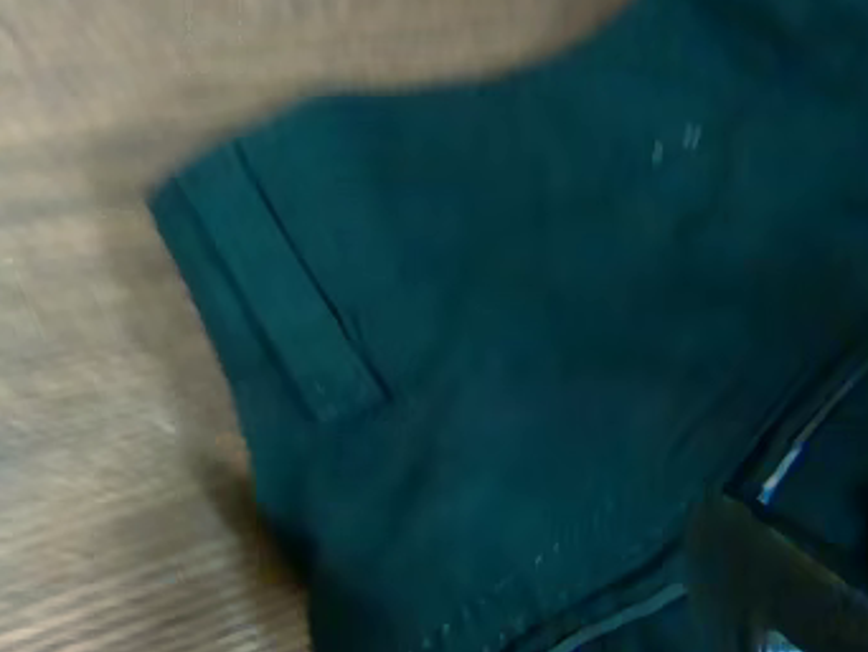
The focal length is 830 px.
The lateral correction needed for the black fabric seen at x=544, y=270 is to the right.
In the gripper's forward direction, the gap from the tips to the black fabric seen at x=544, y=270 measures 7.5 centimetres.
